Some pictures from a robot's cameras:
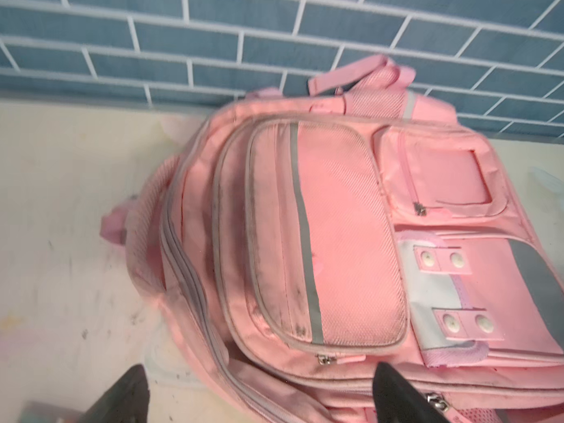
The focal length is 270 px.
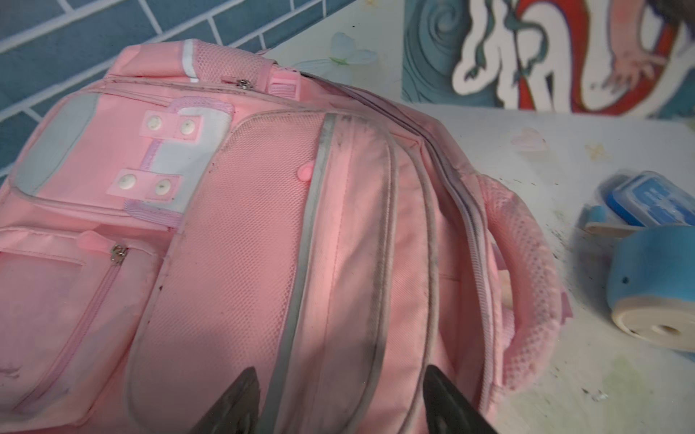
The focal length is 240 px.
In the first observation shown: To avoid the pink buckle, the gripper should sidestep left.
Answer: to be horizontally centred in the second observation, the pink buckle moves right.
